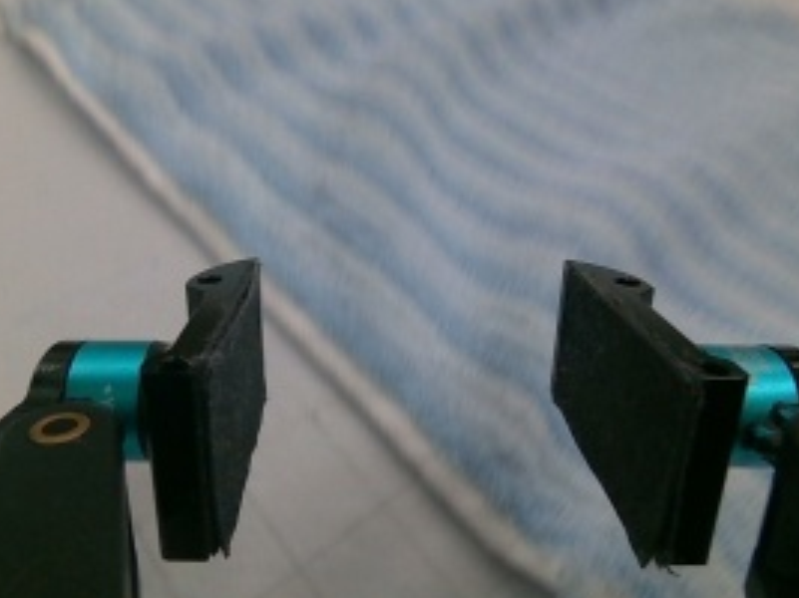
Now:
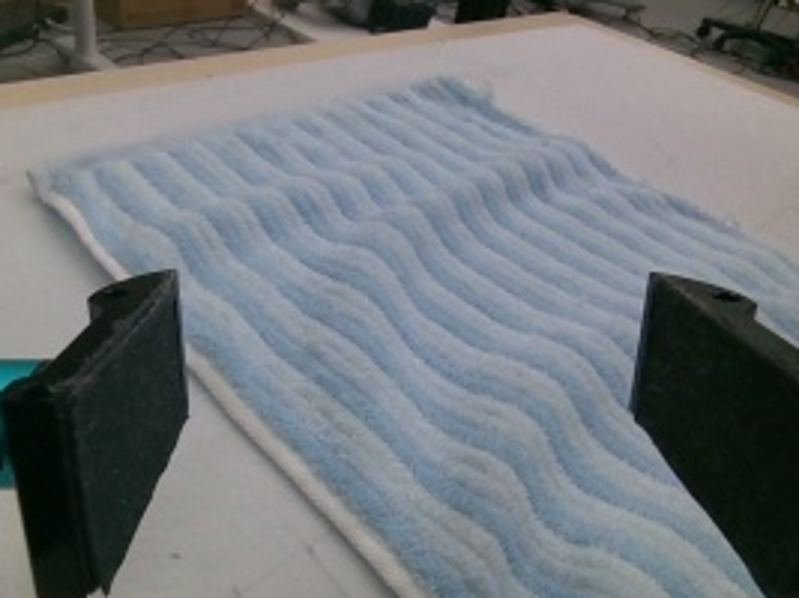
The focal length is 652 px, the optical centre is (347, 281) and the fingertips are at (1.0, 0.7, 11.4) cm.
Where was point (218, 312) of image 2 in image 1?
[212, 152]
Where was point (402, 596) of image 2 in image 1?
[420, 470]
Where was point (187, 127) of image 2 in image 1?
out of view
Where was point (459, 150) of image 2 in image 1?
out of view
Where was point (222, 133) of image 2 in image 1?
out of view
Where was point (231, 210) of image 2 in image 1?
[232, 37]
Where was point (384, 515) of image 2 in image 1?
[402, 378]
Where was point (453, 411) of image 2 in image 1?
[487, 260]
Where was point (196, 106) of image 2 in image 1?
out of view
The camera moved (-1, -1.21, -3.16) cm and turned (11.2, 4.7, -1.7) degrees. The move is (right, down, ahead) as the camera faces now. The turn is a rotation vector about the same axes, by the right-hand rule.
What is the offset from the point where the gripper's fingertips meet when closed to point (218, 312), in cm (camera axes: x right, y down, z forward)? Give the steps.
Match in image 1: (212, 152)
Lens distortion: small
Corrected for the turn = (212, 152) rotated by (-11.2, -4.7, 1.7) degrees = (160, 275)
Disparity in x = 160 − 218 = -58 px
Pixels from centre = 160 − 347 = -187 px
Depth = (focal length × move right − pixels from centre × move ahead) ÷ disparity = (652 × (-1) − (-187) × (-3.16)) ÷ (-58) = (-652 − 590.92) ÷ (-58) = -1242.92 ÷ (-58) = 21.4 cm
Right of the camera = (x − centre x) × depth ÷ focal length = (218 − 347) × 21.4 ÷ 652 = -4.2 cm
Down from the camera = (y − centre y) × depth ÷ focal length = (312 − 281) × 21.4 ÷ 652 = 1.0 cm
Offset = (right, down, depth) − fingertips = (-4.2, 1.0, 21.4) − (1.0, 0.7, 11.4) = (-5.2, 0.3, 10.0) cm
Would closing now pinch that exact spot? no
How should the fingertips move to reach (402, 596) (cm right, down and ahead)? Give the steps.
Match in image 1: (420, 470)
Lens distortion: small
Corrected for the turn = (420, 470) rotated by (-11.2, -4.7, 1.7) degrees = (362, 618)
Disparity in x = 362 − 402 = -40 px
Pixels from centre = 362 − 347 = 15 px
Depth = (focal length × move right − pixels from centre × move ahead) ÷ disparity = (652 × (-1) − 15 × (-3.16)) ÷ (-40) = (-652 − (-47.4)) ÷ (-40) = -604.6 ÷ (-40) = 15.1 cm
Right of the camera = (x − centre x) × depth ÷ focal length = (402 − 347) × 15.1 ÷ 652 = 1.3 cm
Down from the camera = (y − centre y) × depth ÷ focal length = (596 − 281) × 15.1 ÷ 652 = 7.3 cm
Offset = (right, down, depth) − fingertips = (1.3, 7.3, 15.1) − (1.0, 0.7, 11.4) = (0.3, 6.6, 3.7) cm
Would closing now pinch that exact spot? no
